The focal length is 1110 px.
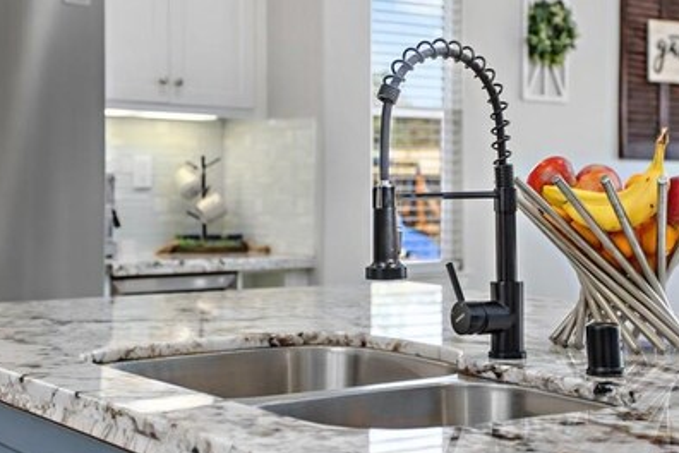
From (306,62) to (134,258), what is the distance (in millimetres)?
974

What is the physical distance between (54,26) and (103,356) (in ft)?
6.79

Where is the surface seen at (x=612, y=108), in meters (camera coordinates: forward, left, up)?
(5.72, -1.42, 0.61)

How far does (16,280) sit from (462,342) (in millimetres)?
2049

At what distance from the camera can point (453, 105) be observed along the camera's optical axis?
203 inches

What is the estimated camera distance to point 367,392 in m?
1.54

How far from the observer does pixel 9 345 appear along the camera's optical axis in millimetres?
1702

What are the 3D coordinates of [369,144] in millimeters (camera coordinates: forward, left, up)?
(4219, -114, 310)

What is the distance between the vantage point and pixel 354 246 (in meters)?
4.19

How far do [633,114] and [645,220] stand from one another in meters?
4.36

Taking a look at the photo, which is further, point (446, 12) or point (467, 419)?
point (446, 12)

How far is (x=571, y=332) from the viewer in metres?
1.67

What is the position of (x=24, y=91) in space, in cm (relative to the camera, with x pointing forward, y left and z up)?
(343, 96, 41)

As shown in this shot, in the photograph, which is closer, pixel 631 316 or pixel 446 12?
pixel 631 316

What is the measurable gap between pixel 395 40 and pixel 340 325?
317 centimetres

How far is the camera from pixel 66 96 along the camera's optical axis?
3.52m

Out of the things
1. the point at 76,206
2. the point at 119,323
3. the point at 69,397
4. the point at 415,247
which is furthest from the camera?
the point at 415,247

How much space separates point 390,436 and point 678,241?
728mm

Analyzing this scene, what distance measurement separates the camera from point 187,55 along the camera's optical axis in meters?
4.14

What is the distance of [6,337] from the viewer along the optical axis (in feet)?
5.91

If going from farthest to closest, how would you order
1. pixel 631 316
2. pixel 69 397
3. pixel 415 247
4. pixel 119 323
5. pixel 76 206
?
pixel 415 247 > pixel 76 206 > pixel 119 323 > pixel 631 316 > pixel 69 397

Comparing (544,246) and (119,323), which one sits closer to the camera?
(119,323)

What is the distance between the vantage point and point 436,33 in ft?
16.7
